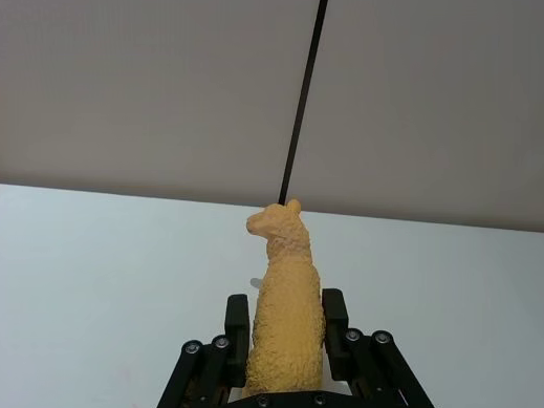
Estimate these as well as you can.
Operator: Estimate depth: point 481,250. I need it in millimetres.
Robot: 274 mm
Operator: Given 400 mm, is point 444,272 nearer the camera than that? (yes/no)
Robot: yes
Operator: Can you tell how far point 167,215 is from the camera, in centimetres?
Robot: 25.4 cm
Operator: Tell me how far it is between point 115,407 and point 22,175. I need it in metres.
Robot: 0.171 m
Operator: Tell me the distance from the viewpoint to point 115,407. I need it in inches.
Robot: 6.4 in
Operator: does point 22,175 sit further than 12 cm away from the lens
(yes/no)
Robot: yes
